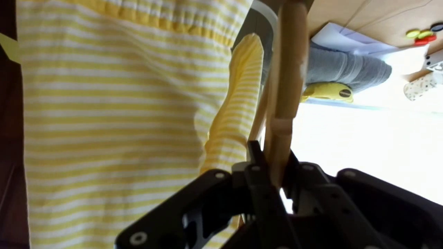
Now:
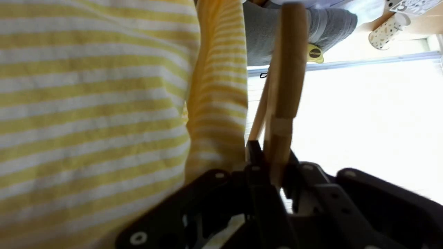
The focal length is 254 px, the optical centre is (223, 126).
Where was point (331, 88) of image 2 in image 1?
[355, 127]
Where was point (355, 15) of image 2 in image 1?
[390, 67]
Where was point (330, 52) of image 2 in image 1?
[360, 94]
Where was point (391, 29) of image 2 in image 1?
[427, 85]
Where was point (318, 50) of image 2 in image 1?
[349, 91]
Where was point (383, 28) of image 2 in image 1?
[419, 82]
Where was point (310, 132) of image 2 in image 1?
[326, 165]
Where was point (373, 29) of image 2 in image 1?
[409, 81]
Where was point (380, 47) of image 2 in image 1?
[413, 99]
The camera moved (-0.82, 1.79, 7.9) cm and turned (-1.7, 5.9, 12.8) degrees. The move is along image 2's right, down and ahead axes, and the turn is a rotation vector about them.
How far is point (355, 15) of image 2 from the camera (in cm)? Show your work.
In image 1: (390, 67)
Lens distortion: small
Corrected for the turn = (390, 67) rotated by (1.7, -5.9, -12.8) degrees = (340, 31)
Shift in y = 31 - 15 = 16 px
Pixels from centre = 31 - 126 = -95 px
Depth = (focal length * move down - pixels from centre * move ahead) / shift = (254 * 1.79 - (-95) * 7.9) / 16 = (454.66 - (-750.5)) / 16 = 1205.16 / 16 = 75.3 cm
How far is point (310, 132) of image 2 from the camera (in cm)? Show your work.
In image 1: (326, 165)
Lens distortion: small
Corrected for the turn = (326, 165) rotated by (1.7, -5.9, -12.8) degrees = (302, 136)
Shift in x = 302 - 310 = -8 px, too small to triangulate
Estimated depth: about 95.1 cm
